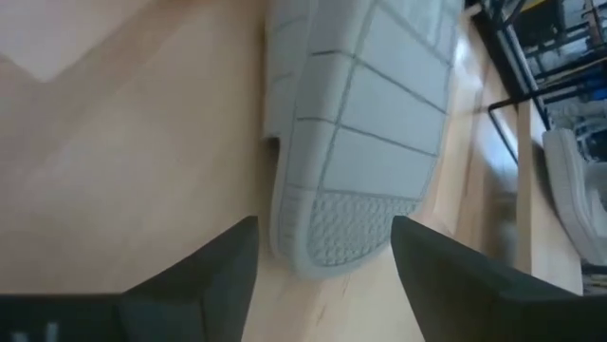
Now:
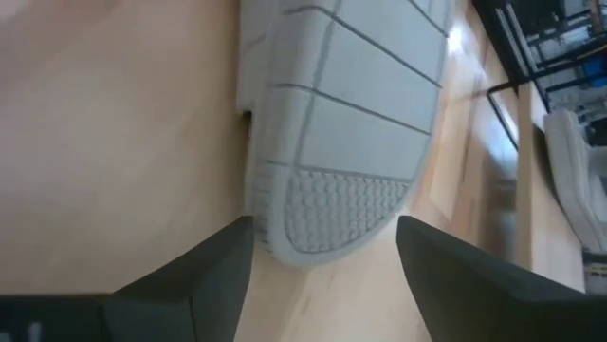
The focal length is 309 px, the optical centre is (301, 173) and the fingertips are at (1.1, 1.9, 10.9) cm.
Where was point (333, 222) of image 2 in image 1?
[349, 238]
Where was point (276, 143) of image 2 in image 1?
[303, 170]
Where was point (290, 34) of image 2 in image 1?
[317, 74]
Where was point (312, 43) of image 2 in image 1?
[337, 82]
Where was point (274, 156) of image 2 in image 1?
[302, 181]
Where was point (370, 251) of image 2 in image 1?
[379, 263]
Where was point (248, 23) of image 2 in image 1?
[275, 61]
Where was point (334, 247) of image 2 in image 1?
[348, 260]
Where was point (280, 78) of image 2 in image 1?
[307, 111]
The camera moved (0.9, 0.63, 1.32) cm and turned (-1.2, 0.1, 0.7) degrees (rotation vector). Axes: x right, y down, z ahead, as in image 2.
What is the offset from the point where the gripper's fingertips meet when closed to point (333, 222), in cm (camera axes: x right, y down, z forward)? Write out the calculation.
Same point in image 1: (349, 238)
Lens distortion: small
With the camera's turn undone = (349, 238) rotated by (1.2, -0.1, -0.7) degrees = (349, 231)
Parallax in x = 349 - 333 = 16 px
Pixels from centre = 349 - 301 = 48 px
Depth = (focal length * move right - pixels from centre * move ahead) / parallax = (309 * 0.9 - 48 * 1.32) / 16 = (278.1 - 63.36) / 16 = 214.74 / 16 = 13.4 cm
Right of the camera = (x - centre x) * depth / focal length = (333 - 301) * 13.4 / 309 = 1.4 cm
Down from the camera = (y - centre y) * depth / focal length = (222 - 173) * 13.4 / 309 = 2.1 cm
From the fingertips = (right, down, depth) - fingertips = (1.4, 2.1, 13.4) - (1.1, 1.9, 10.9) = (0.3, 0.2, 2.5) cm
Would the fingertips close on that exact spot? no
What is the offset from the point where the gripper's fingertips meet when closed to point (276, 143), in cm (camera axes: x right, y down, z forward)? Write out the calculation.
Same point in image 1: (303, 170)
Lens distortion: small
With the camera's turn undone = (303, 170) rotated by (1.2, -0.1, -0.7) degrees = (302, 164)
Parallax in x = 302 - 276 = 26 px
Pixels from centre = 302 - 301 = 1 px
Depth = (focal length * move right - pixels from centre * move ahead) / parallax = (309 * 0.9 - 1 * 1.32) / 26 = (278.1 - 1.32) / 26 = 276.78 / 26 = 10.6 cm
Right of the camera = (x - centre x) * depth / focal length = (276 - 301) * 10.6 / 309 = -0.9 cm
Down from the camera = (y - centre y) * depth / focal length = (143 - 173) * 10.6 / 309 = -1.0 cm
From the fingertips = (right, down, depth) - fingertips = (-0.9, -1.0, 10.6) - (1.1, 1.9, 10.9) = (-2.0, -2.9, -0.3) cm
Would the fingertips close on that exact spot? no
